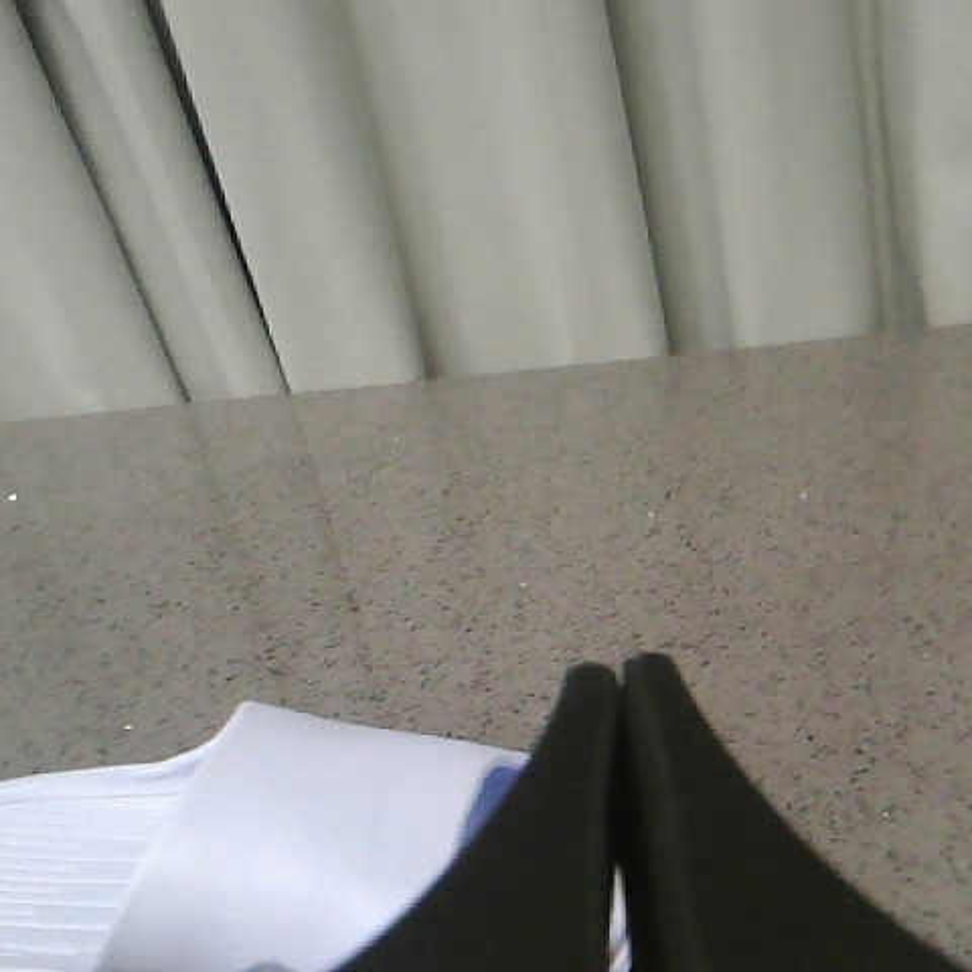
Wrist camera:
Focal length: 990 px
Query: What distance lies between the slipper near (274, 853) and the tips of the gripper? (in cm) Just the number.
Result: 17.7
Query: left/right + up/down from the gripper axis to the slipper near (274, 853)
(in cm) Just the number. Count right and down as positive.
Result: -8.8, 11.1
